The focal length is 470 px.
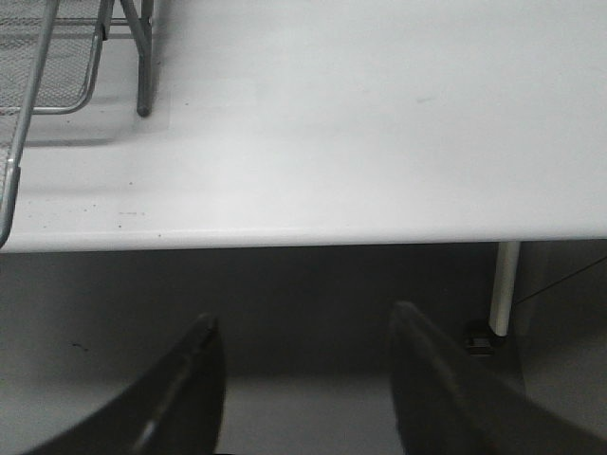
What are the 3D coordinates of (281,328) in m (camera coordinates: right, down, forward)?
(-0.042, 0.246, 1.027)

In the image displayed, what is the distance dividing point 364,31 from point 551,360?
0.657 m

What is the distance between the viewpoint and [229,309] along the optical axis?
40.91 inches

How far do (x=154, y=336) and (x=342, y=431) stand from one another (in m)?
0.449

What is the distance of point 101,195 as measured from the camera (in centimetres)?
37.9

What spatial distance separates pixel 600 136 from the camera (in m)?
0.396

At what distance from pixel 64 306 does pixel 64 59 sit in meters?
0.789

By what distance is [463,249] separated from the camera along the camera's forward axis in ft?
3.379

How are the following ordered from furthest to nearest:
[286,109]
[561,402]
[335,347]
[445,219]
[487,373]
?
[335,347]
[561,402]
[286,109]
[445,219]
[487,373]

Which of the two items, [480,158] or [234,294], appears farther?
[234,294]

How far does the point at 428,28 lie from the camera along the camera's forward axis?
1.453 feet

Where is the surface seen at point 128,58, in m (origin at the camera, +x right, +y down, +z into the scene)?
(-0.158, -0.145, 0.432)

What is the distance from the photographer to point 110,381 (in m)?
1.005

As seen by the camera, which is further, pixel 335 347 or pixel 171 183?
pixel 335 347

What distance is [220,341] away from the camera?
0.310 ft

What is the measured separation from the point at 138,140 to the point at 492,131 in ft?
0.985

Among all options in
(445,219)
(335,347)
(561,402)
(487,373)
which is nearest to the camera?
(487,373)

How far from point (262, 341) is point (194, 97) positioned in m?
0.714

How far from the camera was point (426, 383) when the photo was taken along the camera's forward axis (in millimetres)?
77

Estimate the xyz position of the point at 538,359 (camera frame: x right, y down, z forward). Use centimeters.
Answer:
(43.0, 25.9, 85.3)

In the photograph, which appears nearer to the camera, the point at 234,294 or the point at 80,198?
the point at 80,198

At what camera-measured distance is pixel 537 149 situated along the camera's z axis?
1.285ft

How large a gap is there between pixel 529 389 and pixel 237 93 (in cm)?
82.8
